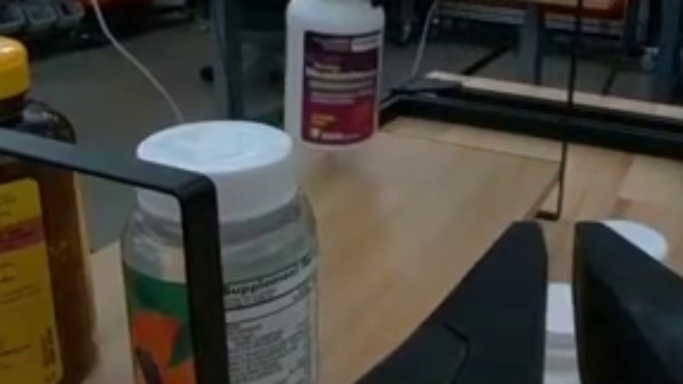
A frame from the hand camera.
Operator: So how far away from us is point (418, 224) in this picture?
Robot: 1.6 ft.
Operator: Range to the pinkish label near (335, 48)?
Robot: 1.8 ft.
Operator: How far is point (681, 17) from where the picture was taken?
Robot: 7.8 ft.
Operator: What is the distance between the camera and point (413, 20)?
Robot: 12.4 ft.
